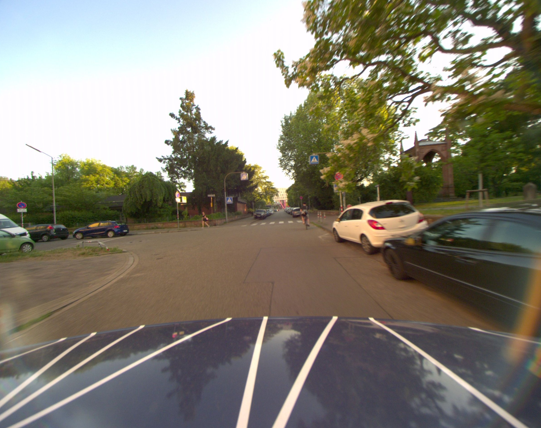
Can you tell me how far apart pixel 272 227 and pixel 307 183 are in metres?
15.8

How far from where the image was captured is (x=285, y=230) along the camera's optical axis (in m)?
15.1

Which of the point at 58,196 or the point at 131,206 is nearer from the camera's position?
the point at 131,206

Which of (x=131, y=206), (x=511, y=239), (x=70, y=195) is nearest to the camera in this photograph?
(x=511, y=239)

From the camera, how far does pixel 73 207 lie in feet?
85.9

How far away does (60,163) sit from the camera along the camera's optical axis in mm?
55053

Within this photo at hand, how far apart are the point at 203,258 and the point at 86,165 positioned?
74.9 m

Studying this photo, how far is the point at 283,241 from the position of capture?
33.6 ft

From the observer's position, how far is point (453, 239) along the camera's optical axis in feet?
9.47

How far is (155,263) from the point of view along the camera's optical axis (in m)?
7.57

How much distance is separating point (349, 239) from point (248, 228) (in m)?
11.7

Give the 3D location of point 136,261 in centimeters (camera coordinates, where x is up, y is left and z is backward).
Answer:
(-191, 545, -824)

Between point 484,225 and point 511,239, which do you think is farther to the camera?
point 484,225

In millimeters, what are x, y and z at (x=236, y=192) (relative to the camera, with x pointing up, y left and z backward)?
(3651, 5822, -34275)

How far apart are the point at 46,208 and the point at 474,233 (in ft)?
134

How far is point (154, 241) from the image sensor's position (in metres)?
13.7

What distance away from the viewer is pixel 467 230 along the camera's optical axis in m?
2.60

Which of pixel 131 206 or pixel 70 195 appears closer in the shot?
pixel 131 206

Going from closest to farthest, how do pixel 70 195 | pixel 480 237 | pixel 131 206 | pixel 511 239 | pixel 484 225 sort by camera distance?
pixel 511 239 → pixel 480 237 → pixel 484 225 → pixel 131 206 → pixel 70 195

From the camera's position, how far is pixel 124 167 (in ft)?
198

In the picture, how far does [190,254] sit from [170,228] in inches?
589

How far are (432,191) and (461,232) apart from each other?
30.8 m

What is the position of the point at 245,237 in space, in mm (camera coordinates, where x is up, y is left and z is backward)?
(-1414, 1505, -12119)
